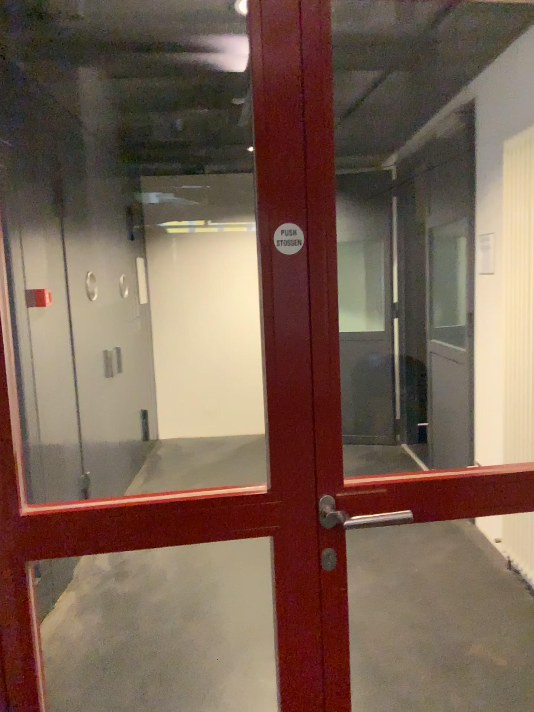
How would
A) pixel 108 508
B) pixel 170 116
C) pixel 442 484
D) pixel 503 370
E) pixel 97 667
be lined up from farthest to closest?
pixel 170 116 > pixel 503 370 > pixel 97 667 > pixel 442 484 > pixel 108 508

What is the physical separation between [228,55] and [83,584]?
8.80 ft

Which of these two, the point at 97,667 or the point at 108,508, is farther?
the point at 97,667

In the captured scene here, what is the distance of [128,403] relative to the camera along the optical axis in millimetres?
4586

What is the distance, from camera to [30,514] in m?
1.13

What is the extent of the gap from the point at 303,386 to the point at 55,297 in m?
2.33

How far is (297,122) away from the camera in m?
1.11

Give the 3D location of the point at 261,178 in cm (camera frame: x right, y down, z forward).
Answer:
(-1, -32, 112)

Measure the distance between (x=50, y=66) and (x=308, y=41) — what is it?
209 cm

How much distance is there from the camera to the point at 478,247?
10.3 ft

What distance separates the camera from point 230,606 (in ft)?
9.21

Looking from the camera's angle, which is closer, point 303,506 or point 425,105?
point 303,506

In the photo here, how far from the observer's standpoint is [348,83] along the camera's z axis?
126 inches

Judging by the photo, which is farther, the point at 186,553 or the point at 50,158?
the point at 186,553

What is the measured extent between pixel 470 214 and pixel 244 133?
139 cm

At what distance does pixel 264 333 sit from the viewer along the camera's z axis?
1148mm

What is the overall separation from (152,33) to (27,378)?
1606 millimetres

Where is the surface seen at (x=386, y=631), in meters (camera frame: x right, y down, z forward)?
(0.52, 1.21, 2.52)

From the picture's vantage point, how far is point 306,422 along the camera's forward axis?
3.82ft

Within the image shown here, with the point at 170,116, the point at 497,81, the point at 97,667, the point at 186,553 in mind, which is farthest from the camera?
the point at 170,116

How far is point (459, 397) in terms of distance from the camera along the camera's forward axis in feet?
12.3

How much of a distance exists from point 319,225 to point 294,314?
0.18 m

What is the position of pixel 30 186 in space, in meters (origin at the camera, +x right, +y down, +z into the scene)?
(-1.09, -0.75, 2.75)
